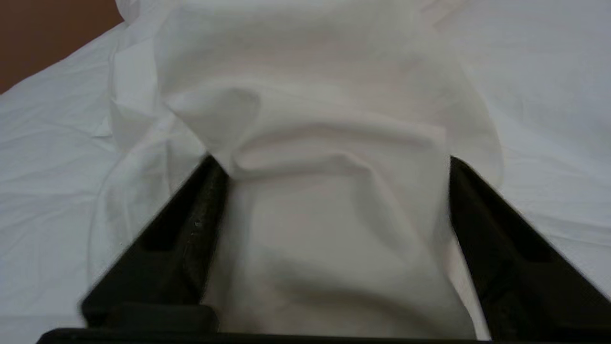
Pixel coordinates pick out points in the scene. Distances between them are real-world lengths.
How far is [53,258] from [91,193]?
3.97 inches

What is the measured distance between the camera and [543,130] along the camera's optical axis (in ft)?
1.003

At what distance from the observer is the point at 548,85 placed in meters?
0.317

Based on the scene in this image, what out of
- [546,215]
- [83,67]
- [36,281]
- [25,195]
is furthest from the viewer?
[83,67]

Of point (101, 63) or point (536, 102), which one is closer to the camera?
point (536, 102)

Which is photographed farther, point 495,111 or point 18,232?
point 18,232

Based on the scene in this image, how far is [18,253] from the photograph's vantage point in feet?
1.235

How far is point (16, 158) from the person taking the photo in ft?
1.611

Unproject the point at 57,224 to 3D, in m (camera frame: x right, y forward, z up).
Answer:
(-0.322, 0.404, -0.060)

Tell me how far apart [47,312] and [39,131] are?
1.174 ft

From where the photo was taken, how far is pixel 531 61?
33.5 cm

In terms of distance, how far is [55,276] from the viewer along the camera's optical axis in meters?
0.357

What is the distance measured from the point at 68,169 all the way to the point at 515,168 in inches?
23.30

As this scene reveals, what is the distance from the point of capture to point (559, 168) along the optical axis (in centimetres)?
29.2

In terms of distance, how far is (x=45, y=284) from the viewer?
0.350 metres

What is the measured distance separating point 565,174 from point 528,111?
7.2cm

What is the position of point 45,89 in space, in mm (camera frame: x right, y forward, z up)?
(-528, 633, 181)

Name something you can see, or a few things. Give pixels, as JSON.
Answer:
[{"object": "duvet", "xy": [334, 215]}]
